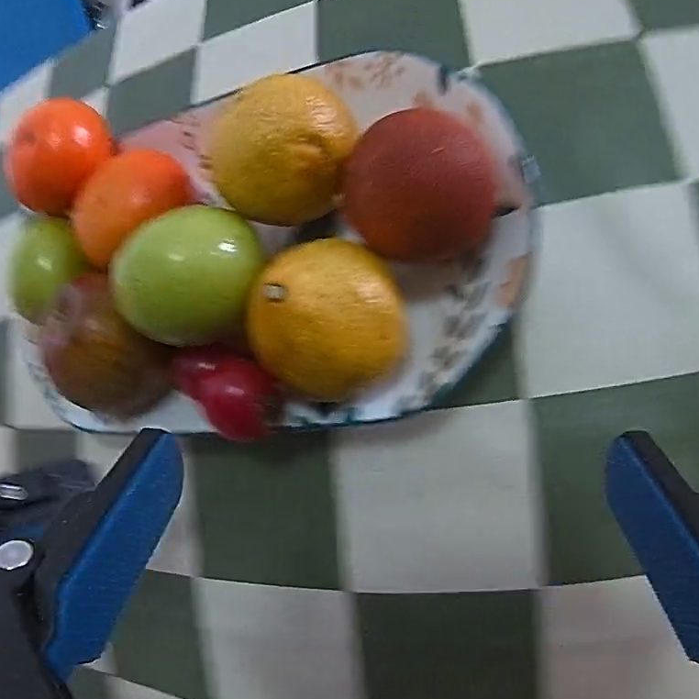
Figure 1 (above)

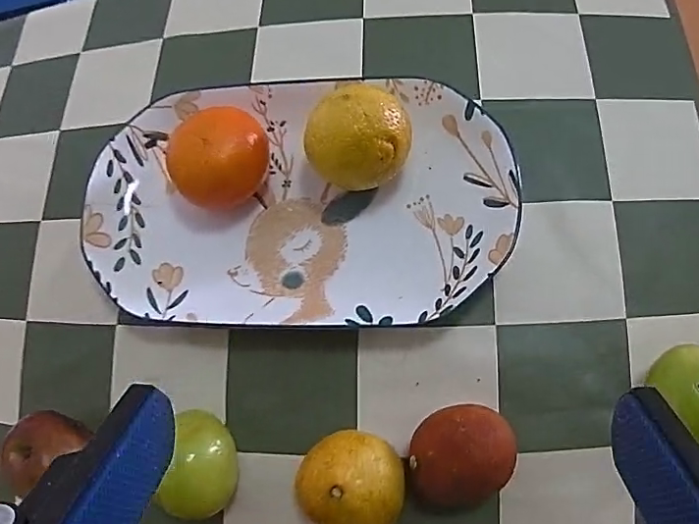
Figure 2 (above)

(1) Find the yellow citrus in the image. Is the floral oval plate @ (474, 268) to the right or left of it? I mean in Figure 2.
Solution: Right
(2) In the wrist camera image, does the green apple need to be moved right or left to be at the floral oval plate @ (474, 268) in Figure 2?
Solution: Right
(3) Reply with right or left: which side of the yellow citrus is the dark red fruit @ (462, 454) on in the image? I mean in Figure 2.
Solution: Right
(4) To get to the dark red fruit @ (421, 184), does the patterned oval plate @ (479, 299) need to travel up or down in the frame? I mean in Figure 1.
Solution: Up
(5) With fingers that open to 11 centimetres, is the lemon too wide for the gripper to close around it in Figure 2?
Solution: No
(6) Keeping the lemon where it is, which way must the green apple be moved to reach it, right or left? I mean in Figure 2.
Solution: Right
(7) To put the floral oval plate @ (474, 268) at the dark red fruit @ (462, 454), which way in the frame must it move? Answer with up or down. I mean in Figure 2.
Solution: Down
